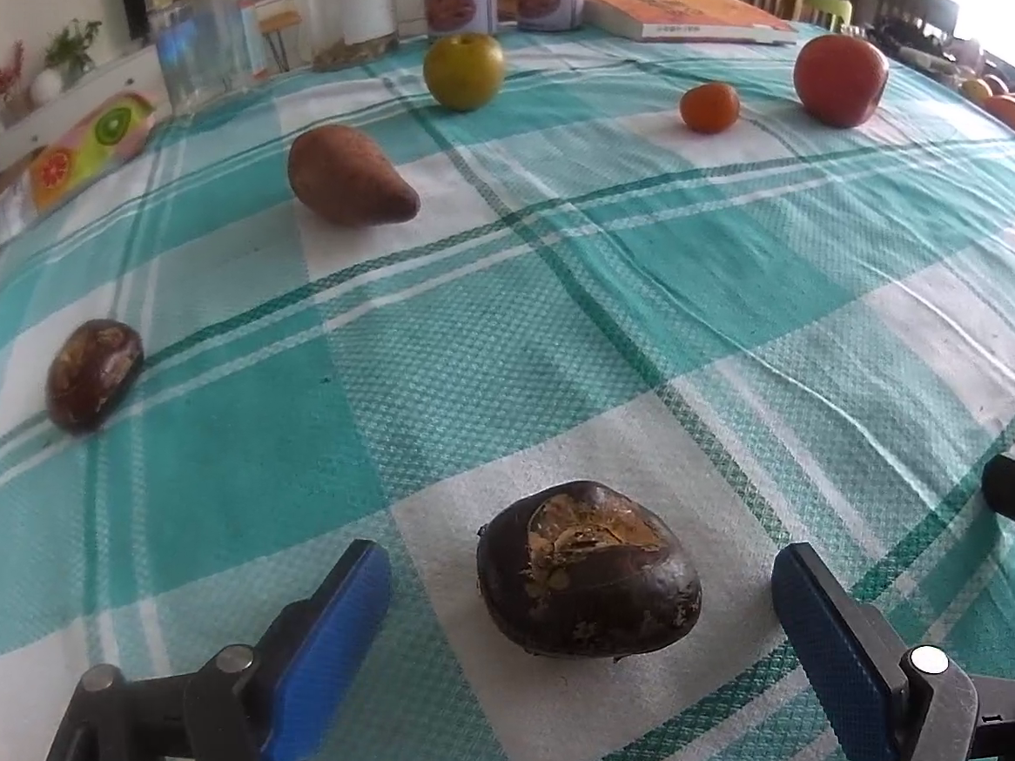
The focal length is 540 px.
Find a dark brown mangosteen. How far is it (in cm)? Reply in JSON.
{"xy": [588, 581], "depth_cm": 8.7}
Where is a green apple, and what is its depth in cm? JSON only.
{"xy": [462, 72], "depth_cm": 25.0}
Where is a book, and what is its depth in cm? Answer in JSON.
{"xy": [687, 16], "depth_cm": 40.1}
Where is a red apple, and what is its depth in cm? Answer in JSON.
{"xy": [839, 81], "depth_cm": 26.6}
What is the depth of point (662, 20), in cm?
38.3
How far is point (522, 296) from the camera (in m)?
0.17
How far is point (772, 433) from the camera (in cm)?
14.2
